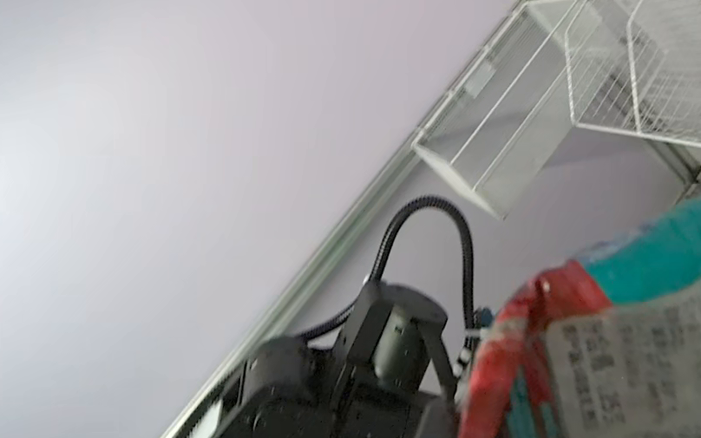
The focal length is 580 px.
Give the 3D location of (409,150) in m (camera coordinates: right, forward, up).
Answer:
(0.085, 0.803, 0.092)

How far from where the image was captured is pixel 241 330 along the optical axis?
0.84 m

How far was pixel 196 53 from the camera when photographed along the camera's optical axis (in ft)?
2.45

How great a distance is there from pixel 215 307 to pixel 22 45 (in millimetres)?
367

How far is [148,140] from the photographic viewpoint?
0.76 m

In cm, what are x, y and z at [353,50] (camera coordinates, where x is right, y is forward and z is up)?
(0.7, 78.5, 21.7)

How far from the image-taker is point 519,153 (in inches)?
27.11

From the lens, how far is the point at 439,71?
0.81 m

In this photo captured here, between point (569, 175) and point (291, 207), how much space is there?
432 mm

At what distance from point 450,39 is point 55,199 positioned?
20.65 inches

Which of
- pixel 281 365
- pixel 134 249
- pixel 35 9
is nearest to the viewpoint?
pixel 281 365

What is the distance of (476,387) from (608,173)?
0.91 metres

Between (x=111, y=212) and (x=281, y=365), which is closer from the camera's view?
(x=281, y=365)

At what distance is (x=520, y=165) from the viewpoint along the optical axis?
69.3cm

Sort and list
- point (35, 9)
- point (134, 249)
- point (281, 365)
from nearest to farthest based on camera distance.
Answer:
point (281, 365)
point (35, 9)
point (134, 249)

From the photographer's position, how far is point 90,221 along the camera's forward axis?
2.523 ft

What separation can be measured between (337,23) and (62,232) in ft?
1.32

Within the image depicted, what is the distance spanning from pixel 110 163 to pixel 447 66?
17.48 inches

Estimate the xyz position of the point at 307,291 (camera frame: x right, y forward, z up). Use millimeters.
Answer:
(-49, 833, -83)

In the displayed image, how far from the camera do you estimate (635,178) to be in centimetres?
90.6

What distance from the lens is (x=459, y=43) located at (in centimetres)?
80.7
